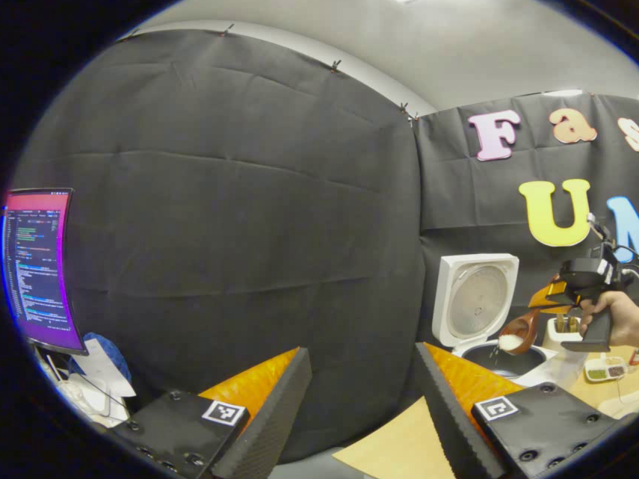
Prompt: Can you tell if the point at 285,256 is more than 40 centimetres away from the camera?
Response: Yes

Prompt: Can you tell if the point at 466,206 is more than 200 centimetres away from the camera?
Response: No

Prompt: Can you tell if the point at 418,122 is more than 70 centimetres away from the camera?
Response: Yes

